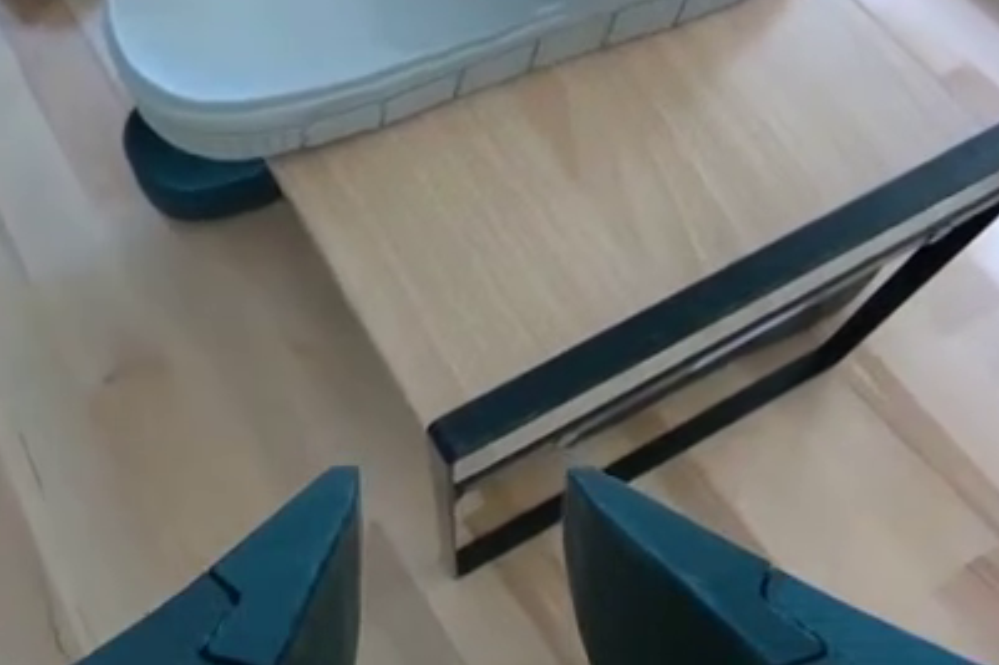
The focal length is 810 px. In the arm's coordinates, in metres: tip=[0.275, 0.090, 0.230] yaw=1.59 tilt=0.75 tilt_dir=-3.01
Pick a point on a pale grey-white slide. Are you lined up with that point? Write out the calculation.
Pale grey-white slide: pixel (305, 28)
Where the gripper would land if it went straight down: (490, 630)
Error right in the picture ~ -0.050 m
Error up in the picture ~ 0.158 m
Picture right, in the arm's axes = (cos(yaw), sin(yaw)) = (cos(1.59), sin(1.59)) = (-0.019, 1.000)
Picture up, in the arm's axes = (-sin(yaw), cos(yaw)) = (-1.000, -0.019)
Move = error right * picture right + error up * picture up = -0.050 * (-0.019, 1.000) + 0.158 * (-1.000, -0.019) = (-0.157, -0.053) m
Target = tip + move = (0.275, 0.090) + (-0.157, -0.053) = (0.118, 0.037) m
Distance to move = sqrt((-0.157)**2 + (-0.053)**2) = 0.166 m
Lined up (within 0.02 m)? 0.166 >= 0.02, so no
